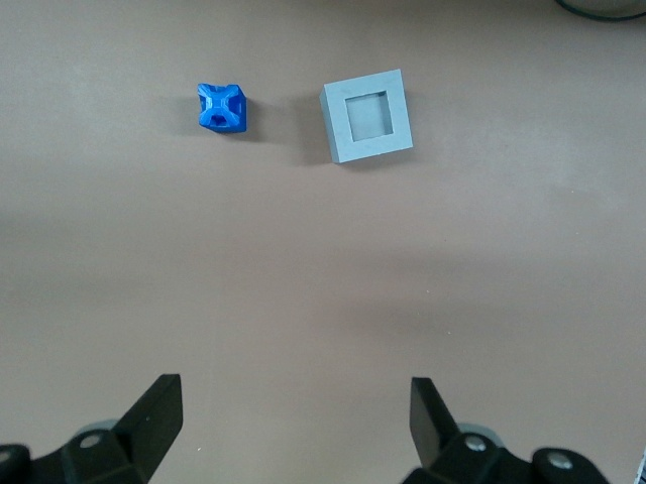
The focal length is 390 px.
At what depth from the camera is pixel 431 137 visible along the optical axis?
0.55m

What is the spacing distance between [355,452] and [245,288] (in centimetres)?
32.9

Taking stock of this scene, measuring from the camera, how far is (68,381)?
559 mm

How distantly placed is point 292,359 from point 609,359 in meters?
0.53

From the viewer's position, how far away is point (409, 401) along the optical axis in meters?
0.62

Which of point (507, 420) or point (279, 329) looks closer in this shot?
point (279, 329)

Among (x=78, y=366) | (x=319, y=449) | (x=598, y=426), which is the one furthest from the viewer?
(x=598, y=426)

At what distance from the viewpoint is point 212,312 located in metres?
0.56

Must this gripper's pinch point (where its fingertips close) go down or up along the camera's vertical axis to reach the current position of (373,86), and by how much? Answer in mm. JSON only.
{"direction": "up", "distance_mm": 234}

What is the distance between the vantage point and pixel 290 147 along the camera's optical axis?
52.9 centimetres

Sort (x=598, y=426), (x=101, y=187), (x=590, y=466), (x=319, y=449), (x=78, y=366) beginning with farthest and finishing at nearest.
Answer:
1. (x=598, y=426)
2. (x=319, y=449)
3. (x=78, y=366)
4. (x=101, y=187)
5. (x=590, y=466)

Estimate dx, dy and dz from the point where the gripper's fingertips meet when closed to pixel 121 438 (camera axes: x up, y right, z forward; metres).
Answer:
(0.001, -0.045, -0.052)

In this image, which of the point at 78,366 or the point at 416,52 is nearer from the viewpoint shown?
the point at 416,52

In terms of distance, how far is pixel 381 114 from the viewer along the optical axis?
46.7 cm

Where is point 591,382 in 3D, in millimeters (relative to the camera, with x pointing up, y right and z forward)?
(-237, 446, 650)

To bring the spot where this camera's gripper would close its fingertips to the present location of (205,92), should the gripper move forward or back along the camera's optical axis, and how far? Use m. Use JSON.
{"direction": "forward", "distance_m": 0.268}

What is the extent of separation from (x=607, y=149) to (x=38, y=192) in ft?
2.63

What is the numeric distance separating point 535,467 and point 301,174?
474mm

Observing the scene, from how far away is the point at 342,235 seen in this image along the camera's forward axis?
1.833 feet

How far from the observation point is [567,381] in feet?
2.12

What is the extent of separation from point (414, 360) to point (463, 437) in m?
0.53

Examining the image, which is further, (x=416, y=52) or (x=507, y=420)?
(x=507, y=420)

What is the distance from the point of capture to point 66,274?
20.85 inches

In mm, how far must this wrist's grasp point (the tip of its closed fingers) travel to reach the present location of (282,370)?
461

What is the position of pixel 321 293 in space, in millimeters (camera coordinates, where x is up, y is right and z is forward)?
(-75, -9, 572)

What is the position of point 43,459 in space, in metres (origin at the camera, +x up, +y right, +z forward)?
(-0.053, -0.069, 0.095)

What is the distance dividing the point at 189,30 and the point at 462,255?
48.5cm
